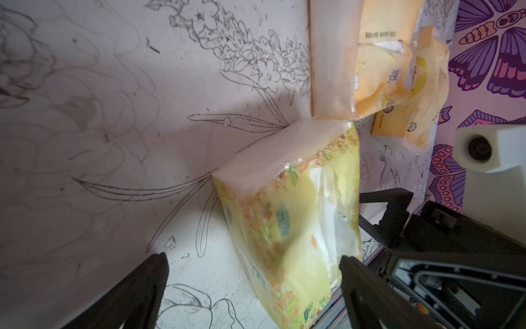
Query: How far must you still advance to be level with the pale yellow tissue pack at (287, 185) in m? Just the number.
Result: 0.018
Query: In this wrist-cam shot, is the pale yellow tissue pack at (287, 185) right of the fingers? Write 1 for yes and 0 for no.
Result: 1
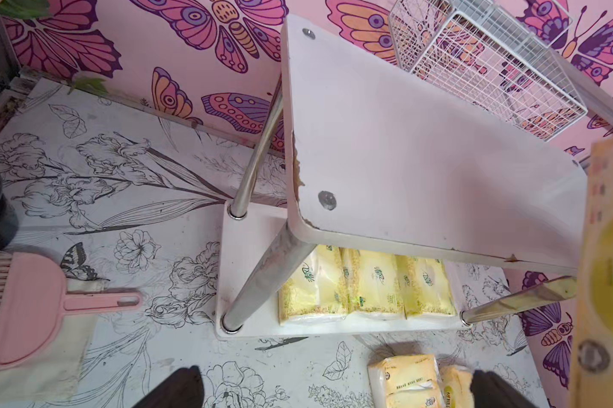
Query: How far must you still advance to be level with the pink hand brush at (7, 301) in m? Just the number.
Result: 0.186
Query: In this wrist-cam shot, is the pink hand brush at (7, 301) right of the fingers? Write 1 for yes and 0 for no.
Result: 0
